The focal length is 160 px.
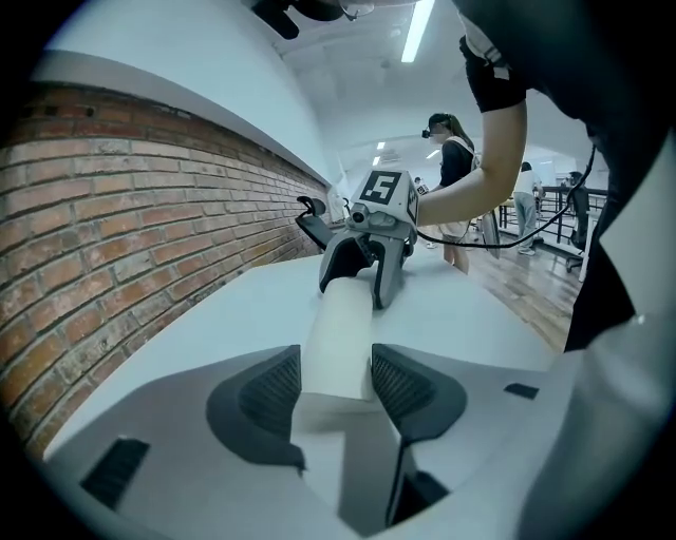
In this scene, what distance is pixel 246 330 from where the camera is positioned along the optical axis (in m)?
0.213

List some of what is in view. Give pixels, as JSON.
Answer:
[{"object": "case", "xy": [343, 327]}, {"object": "brick wall", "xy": [116, 254]}]

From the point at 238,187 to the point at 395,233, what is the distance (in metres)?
0.819

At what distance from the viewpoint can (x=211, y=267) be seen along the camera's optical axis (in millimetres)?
501

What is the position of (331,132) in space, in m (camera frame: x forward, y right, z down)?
(2.260, -0.126, -2.419)

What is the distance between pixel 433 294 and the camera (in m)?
0.208

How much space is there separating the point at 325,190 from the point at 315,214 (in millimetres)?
1942

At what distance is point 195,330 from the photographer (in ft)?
0.749

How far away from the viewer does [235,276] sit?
0.610 metres

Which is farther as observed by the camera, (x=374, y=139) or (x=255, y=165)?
(x=374, y=139)

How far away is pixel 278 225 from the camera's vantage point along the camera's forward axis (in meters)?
1.019

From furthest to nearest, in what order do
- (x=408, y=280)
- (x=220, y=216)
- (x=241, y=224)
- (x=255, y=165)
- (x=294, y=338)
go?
1. (x=255, y=165)
2. (x=241, y=224)
3. (x=220, y=216)
4. (x=408, y=280)
5. (x=294, y=338)

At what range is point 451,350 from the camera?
11.8cm

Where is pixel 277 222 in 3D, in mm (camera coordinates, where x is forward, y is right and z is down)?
(1010, -411, -329)

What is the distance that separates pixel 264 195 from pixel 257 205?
0.403 feet

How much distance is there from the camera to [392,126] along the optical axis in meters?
2.124

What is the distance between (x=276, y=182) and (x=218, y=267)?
811mm

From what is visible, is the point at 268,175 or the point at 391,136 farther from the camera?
the point at 391,136
